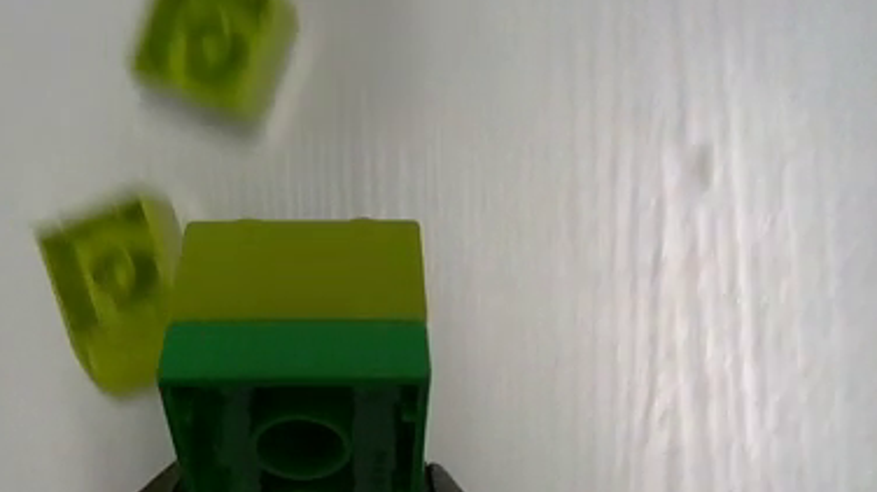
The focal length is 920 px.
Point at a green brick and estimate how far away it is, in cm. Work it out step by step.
Location: (218, 31)
Edge pixels: (148, 17), (283, 62)
Apparent span = sqrt((283 - 148)**2 + (62 - 17)**2) = 142 px
Physical span ~ 3.5 cm
Depth = focal length * physical span / apparent span = 920 * 3.5 / 142 = 22.7 cm
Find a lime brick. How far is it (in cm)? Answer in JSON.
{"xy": [108, 257], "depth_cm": 23.5}
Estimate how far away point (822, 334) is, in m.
0.222
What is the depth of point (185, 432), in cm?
11.2
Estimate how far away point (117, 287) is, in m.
0.234
